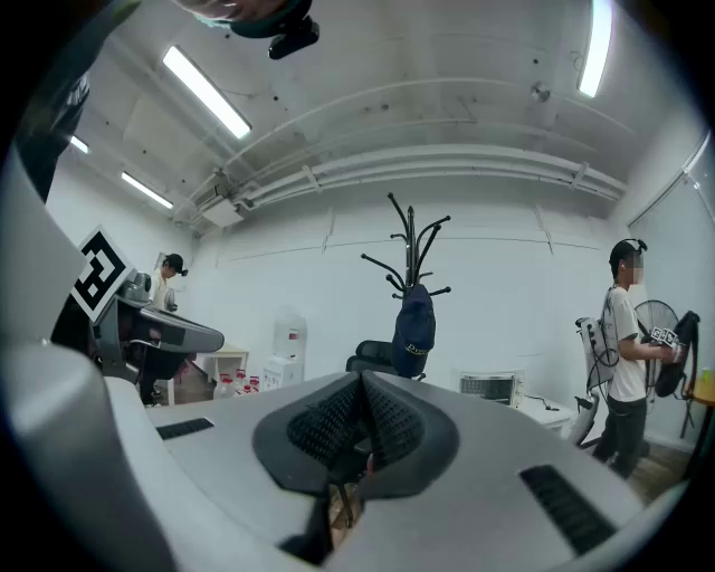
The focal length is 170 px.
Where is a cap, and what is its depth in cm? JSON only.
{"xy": [413, 340], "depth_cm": 45.5}
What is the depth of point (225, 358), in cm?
214.2
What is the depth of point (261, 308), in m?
2.133
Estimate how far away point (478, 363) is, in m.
1.167
